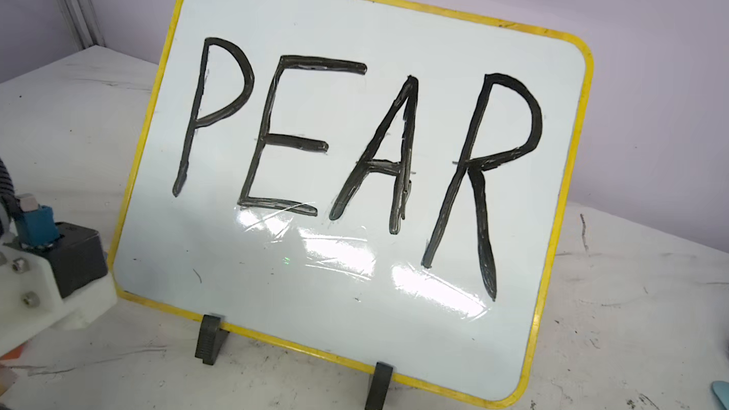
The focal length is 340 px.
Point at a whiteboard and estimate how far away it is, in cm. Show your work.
Position in the image: (283, 246)
Opposite edges: (141, 136), (559, 227)
Apparent span = √((559 − 141)² + (227 − 136)²) = 428 px
Actual span ≈ 35.0 cm
Distance = focal length × actual span / apparent span = 340 × 35.0 / 428 = 27.8 cm
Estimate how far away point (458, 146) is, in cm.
27.4
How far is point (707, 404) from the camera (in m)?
0.321
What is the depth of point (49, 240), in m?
0.175
